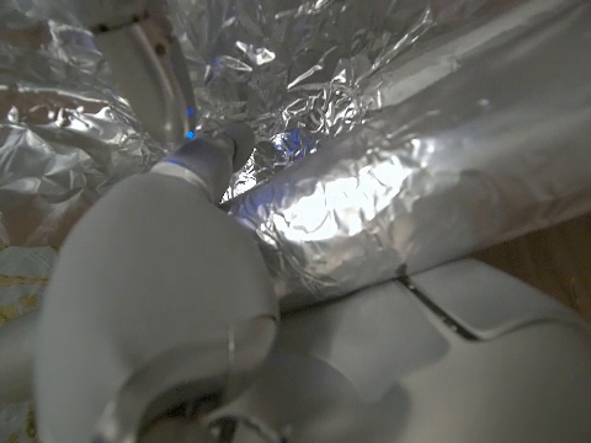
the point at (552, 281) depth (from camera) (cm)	16
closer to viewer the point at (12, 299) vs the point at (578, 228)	point at (578, 228)
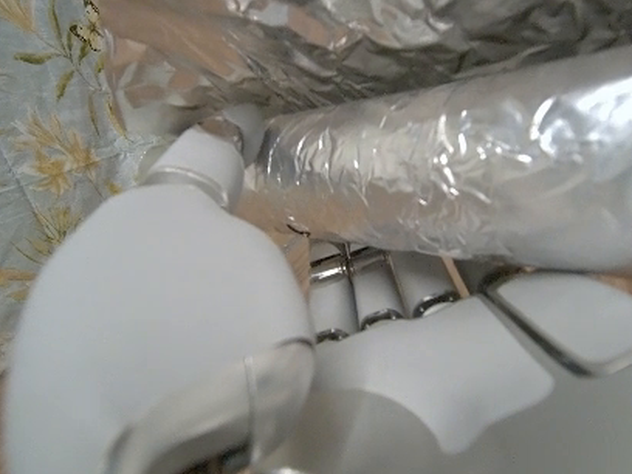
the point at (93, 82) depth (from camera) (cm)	55
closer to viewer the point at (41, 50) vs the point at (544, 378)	point at (544, 378)
